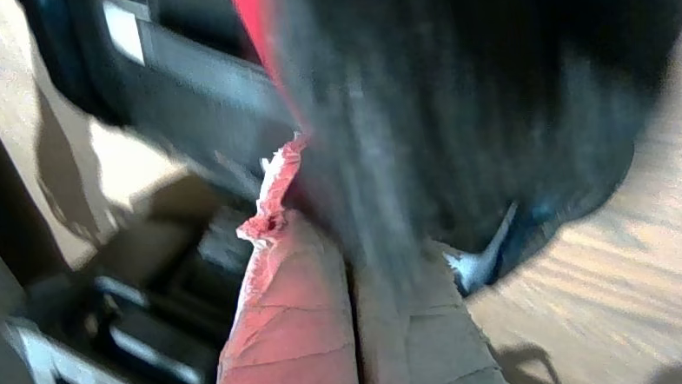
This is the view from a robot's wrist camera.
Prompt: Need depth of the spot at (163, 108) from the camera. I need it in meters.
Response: 0.324 m

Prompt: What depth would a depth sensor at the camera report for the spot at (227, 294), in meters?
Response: 0.506 m

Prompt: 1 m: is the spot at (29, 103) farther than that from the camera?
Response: no

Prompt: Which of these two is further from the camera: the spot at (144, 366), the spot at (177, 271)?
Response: the spot at (177, 271)

